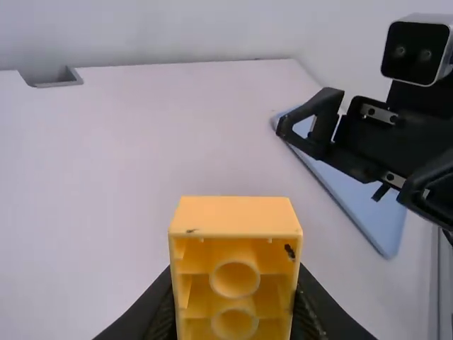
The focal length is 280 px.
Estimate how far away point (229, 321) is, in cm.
7.8
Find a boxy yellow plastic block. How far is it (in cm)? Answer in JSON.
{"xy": [236, 246], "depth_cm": 6.8}
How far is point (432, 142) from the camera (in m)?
0.196
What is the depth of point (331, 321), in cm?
5.6
